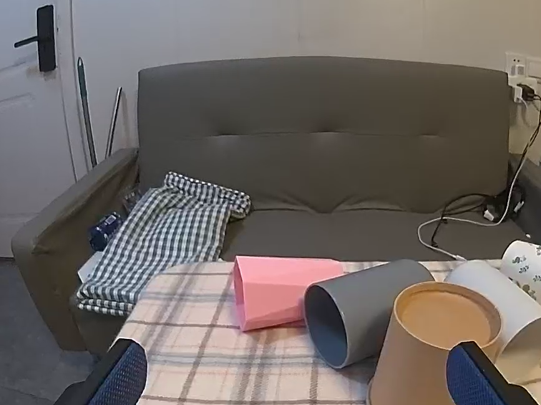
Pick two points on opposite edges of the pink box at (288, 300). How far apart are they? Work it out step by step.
True size ≈ 5.9 cm
Edges: (288, 258), (288, 324)
Size in pixels = 324 - 258 = 66 px
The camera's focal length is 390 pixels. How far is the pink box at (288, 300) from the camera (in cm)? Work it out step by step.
Depth = focal length · true size / size in pixels = 390 · 5.9 / 66 = 34.9 cm
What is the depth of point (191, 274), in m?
0.433
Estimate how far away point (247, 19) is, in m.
1.048
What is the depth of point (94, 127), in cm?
120.7
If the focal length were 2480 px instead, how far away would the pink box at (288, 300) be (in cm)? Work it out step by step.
Depth = focal length · true size / size in pixels = 2480 · 5.9 / 66 = 221.7 cm
